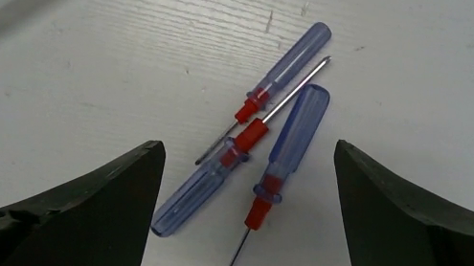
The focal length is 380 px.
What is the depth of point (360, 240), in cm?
11.4
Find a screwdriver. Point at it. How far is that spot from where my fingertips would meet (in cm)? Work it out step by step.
Where the fingertips would meet: pixel (248, 150), depth ≈ 14.9 cm
Screwdriver: pixel (307, 112), depth ≈ 24.2 cm
Ahead = object depth - fingertip depth = 24.2 - 14.9 = 9.3 cm
Right of the fingertips ≈ 3.4 cm
Down from the fingertips ≈ -1.4 cm
Straight-line distance = √(ahead² + right² + down²) = √(9.3² + 3.4² + (-1.4)²) = 10.0 cm
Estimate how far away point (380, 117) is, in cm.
25.8
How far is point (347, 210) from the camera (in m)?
0.133
